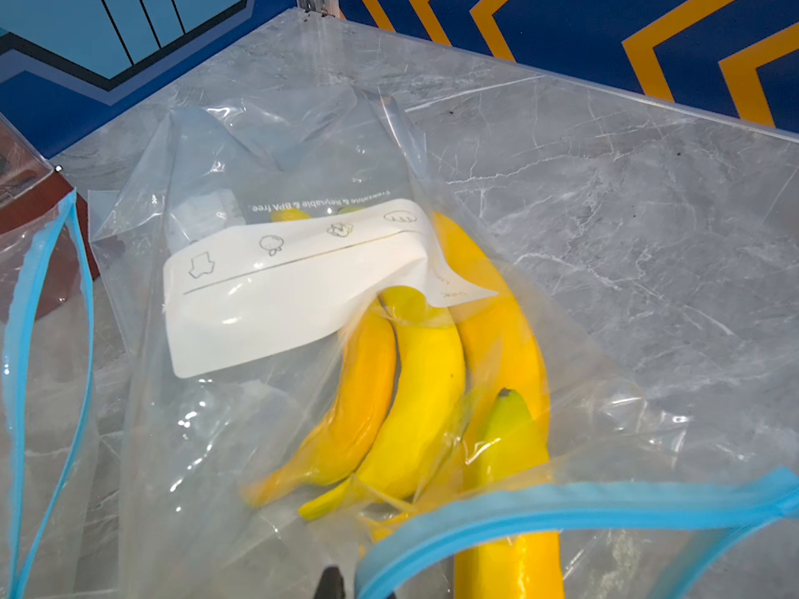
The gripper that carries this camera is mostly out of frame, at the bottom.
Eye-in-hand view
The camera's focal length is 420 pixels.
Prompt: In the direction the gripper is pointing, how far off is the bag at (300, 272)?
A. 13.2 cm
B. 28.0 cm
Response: A

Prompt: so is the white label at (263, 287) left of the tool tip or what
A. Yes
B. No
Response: A

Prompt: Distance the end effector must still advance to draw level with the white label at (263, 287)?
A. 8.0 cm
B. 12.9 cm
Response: B

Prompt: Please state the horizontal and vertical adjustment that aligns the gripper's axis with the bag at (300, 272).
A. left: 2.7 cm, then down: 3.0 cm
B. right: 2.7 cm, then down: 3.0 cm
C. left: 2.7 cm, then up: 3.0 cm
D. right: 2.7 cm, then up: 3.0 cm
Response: C

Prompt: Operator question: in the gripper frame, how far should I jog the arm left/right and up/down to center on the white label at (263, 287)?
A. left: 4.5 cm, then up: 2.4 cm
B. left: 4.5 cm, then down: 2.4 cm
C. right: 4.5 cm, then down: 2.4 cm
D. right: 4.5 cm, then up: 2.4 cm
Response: A

